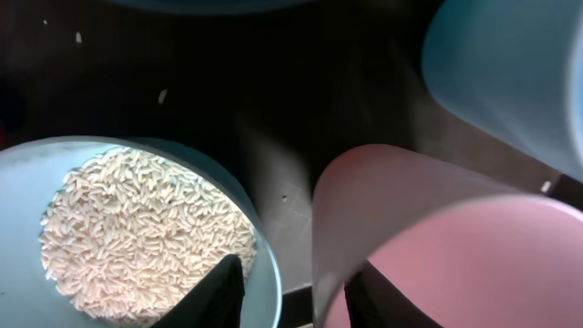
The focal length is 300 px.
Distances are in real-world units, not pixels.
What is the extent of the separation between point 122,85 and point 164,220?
61mm

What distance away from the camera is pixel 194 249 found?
5.35 inches

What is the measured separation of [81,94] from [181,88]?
0.043 m

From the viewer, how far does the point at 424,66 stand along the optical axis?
0.129m

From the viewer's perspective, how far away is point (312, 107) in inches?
5.25

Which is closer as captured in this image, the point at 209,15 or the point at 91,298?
the point at 209,15

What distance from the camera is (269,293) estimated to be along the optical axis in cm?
12.0

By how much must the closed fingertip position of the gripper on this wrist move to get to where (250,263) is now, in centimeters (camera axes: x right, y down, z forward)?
(-2.0, 1.4, 4.8)

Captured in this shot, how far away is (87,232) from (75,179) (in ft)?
0.080

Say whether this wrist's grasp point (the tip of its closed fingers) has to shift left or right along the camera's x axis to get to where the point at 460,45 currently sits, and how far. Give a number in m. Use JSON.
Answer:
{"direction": "right", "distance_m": 0.056}

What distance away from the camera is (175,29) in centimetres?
12.1

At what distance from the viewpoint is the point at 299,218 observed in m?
0.150

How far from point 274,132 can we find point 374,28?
0.062m

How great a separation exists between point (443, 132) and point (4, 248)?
194 millimetres

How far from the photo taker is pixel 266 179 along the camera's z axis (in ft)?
0.467

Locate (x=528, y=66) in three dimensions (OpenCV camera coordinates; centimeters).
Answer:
(5.3, -2.2, 6.6)

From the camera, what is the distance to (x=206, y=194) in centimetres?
13.4

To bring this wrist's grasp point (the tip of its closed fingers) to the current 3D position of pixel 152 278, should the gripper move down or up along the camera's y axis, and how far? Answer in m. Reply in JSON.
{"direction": "down", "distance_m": 0.020}

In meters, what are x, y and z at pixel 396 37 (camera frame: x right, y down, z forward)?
(0.044, -0.055, 0.127)

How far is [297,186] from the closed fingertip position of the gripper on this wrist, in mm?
54

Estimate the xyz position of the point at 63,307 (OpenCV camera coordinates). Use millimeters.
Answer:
(-107, 67, 136)

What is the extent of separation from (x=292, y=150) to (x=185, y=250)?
0.221 ft

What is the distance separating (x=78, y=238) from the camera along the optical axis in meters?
0.129
